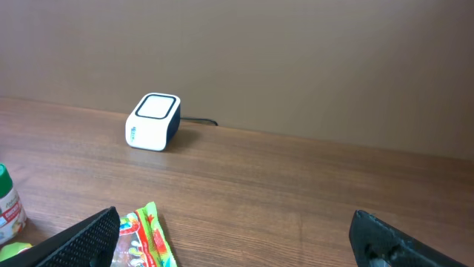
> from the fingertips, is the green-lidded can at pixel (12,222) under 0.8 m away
Yes
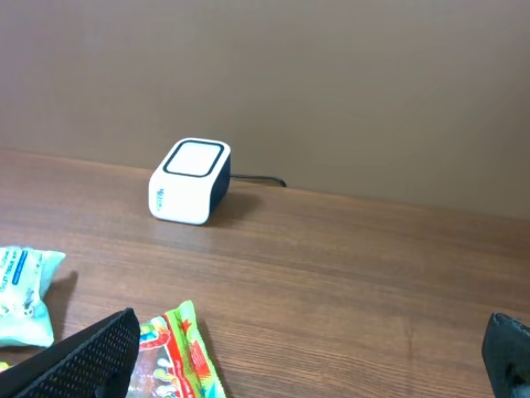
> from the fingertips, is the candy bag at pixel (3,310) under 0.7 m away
Yes
